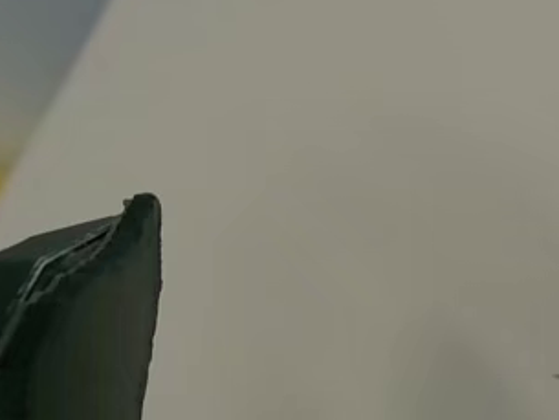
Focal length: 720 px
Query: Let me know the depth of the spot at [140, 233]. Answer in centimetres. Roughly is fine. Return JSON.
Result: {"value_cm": 9}
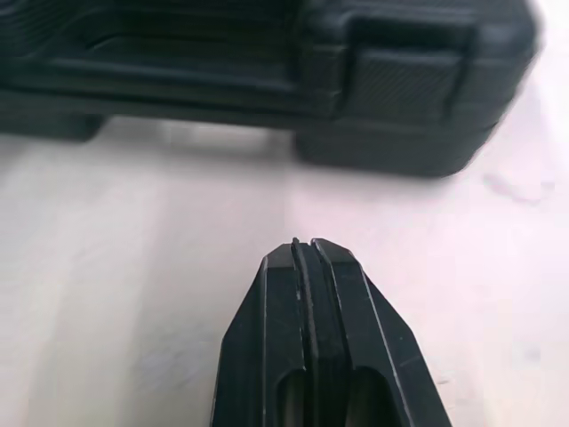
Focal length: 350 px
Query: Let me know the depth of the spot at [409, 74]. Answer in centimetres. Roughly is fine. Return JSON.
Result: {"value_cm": 9}
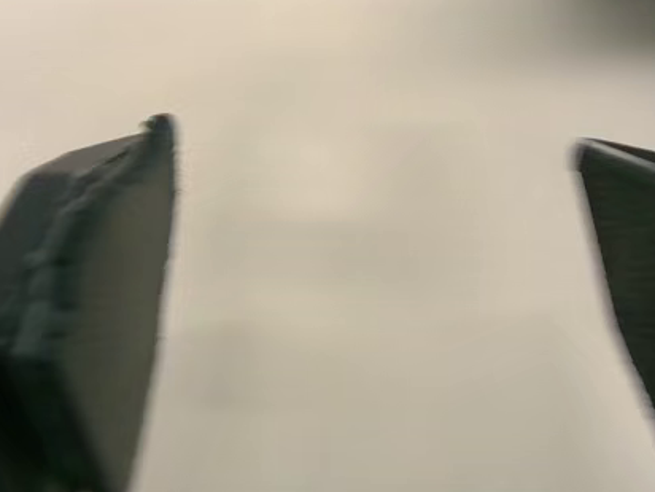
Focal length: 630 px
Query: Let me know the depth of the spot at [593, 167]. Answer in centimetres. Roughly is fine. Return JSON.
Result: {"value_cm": 9}
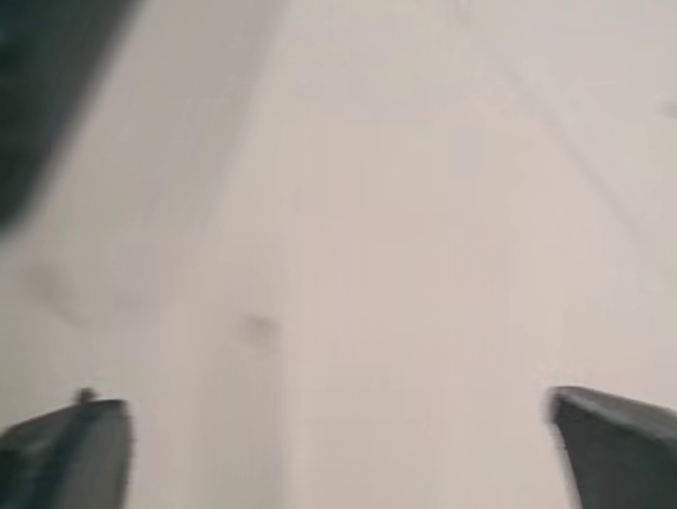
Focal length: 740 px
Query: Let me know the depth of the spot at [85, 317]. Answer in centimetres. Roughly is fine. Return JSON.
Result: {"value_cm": 16}
